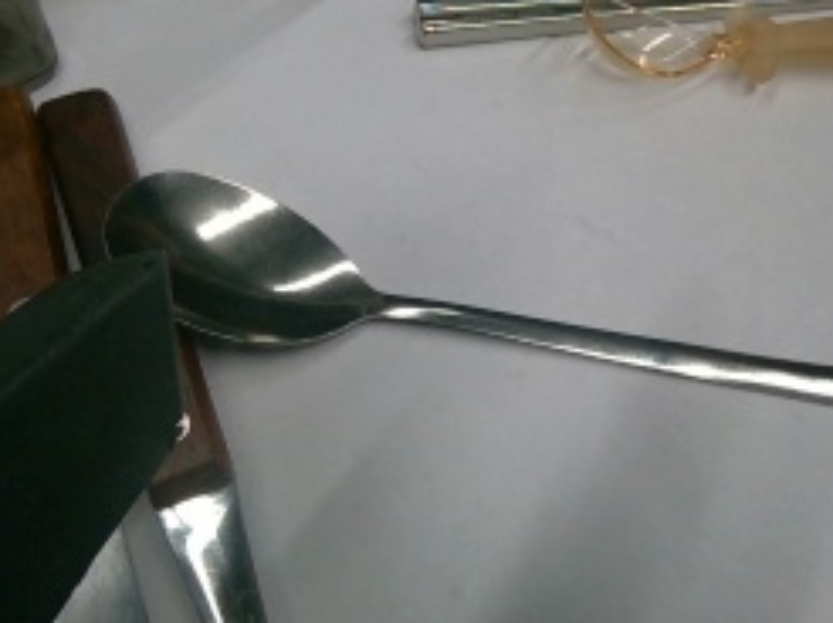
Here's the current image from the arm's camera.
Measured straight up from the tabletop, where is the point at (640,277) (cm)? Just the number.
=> 0.0
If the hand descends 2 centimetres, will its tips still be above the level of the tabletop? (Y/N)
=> Y
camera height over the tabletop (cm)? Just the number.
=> 13.2
